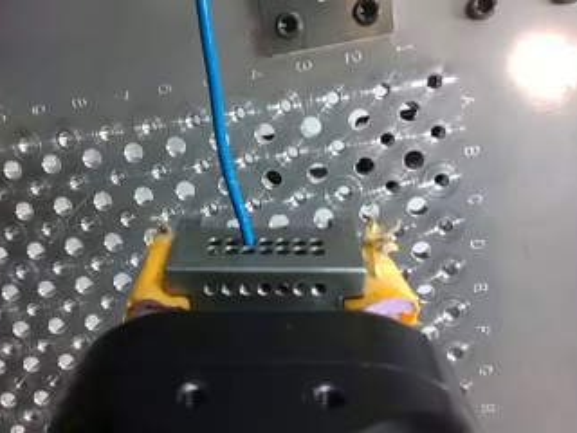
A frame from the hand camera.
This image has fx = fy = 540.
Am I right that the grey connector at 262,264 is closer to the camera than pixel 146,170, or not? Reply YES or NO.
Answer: YES
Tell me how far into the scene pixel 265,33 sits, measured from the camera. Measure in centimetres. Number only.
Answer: 21.9
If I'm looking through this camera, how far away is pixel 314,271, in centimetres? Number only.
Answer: 11.7
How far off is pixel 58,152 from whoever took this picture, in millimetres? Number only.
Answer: 244
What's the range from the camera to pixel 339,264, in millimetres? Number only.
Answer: 119
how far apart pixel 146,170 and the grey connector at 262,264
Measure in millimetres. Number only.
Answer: 141
